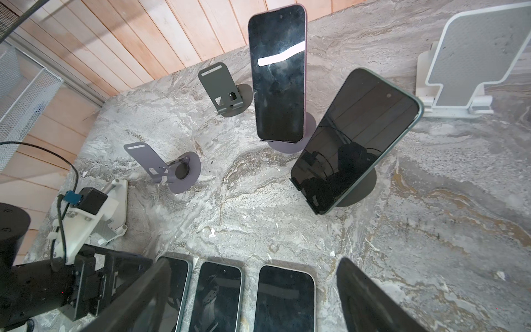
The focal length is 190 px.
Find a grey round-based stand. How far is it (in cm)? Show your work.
Pixel: (364, 188)
Opposite edges: (346, 206), (376, 175)
Apparent size = √((376 - 346)² + (206 - 175)²) = 43 px
Physical size ≈ 5.5 cm
Depth = focal length · physical size / apparent size = 190 · 5.5 / 43 = 24.3 cm
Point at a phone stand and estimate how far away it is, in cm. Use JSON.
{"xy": [231, 98], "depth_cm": 36.7}
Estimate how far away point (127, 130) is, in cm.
54.9
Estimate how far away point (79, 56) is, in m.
0.59
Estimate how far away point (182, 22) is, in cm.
47.4
